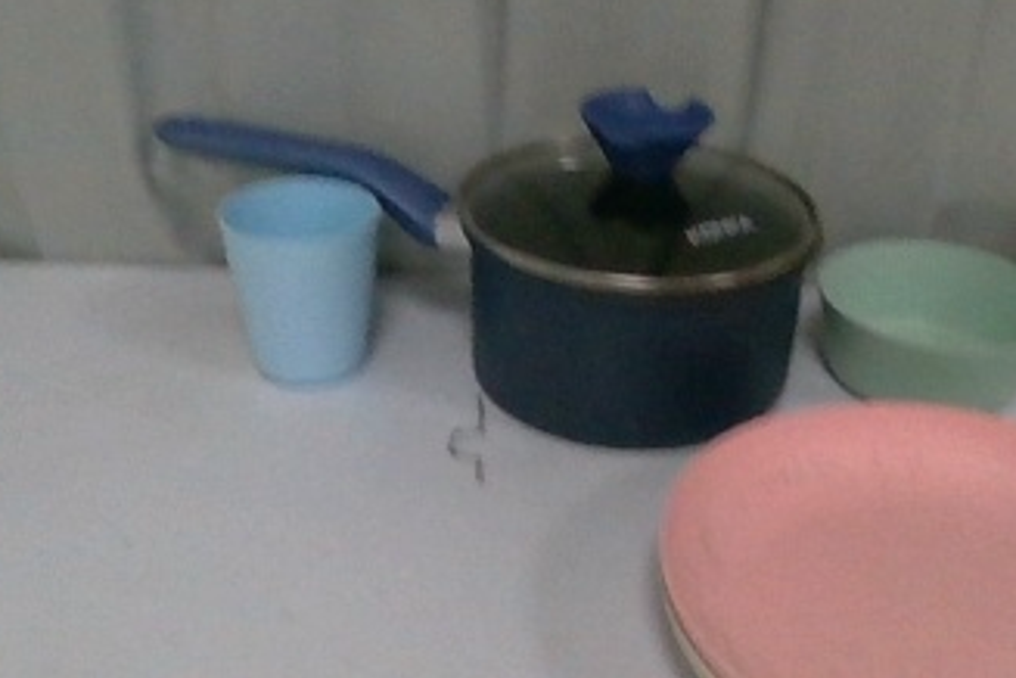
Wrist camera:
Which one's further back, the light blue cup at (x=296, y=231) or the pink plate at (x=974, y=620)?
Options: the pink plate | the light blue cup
the light blue cup

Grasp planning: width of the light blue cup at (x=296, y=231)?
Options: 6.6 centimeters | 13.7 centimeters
6.6 centimeters

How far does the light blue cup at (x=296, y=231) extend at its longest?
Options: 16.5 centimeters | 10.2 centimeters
10.2 centimeters

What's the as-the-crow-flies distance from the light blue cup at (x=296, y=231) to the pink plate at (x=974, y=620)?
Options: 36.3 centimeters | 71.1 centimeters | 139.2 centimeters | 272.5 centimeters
36.3 centimeters

